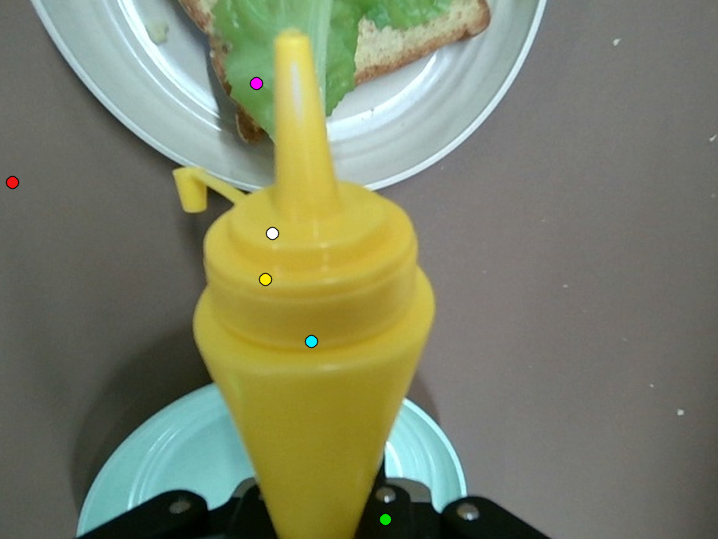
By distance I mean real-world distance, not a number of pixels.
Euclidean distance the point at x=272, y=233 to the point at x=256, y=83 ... 8.6 cm.
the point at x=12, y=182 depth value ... 21.3 cm.
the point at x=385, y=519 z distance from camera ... 10.6 cm.
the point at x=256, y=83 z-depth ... 17.1 cm.
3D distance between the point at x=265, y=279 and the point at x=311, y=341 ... 1.5 cm.
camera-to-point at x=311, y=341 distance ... 9.7 cm.
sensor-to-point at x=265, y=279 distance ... 9.8 cm.
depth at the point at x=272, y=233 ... 10.6 cm.
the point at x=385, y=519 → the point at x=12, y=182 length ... 20.7 cm.
